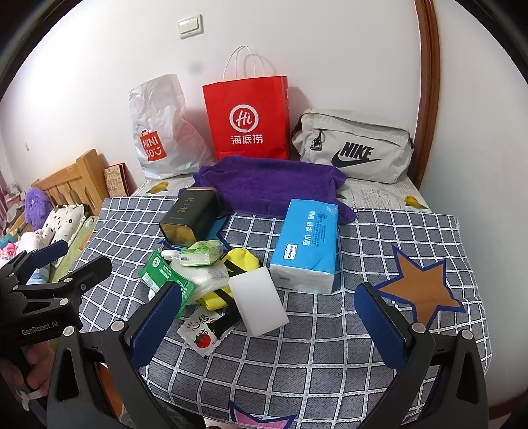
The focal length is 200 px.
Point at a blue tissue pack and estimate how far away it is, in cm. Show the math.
Pixel: (305, 246)
Opposite edges: (276, 243), (337, 249)
Apparent size = √((337 − 276)² + (249 − 243)²) = 61 px
Physical size ≈ 8.7 cm
Depth = focal length × physical size ÷ apparent size = 200 × 8.7 ÷ 61 = 28.5 cm
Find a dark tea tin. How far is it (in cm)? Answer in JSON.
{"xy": [190, 218], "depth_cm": 34.1}
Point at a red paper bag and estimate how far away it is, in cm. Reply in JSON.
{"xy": [247, 119], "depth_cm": 51.3}
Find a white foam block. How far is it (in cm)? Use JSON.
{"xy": [257, 300], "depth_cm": 23.8}
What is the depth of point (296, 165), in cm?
54.1
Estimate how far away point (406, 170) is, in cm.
54.6
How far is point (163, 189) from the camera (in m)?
0.55
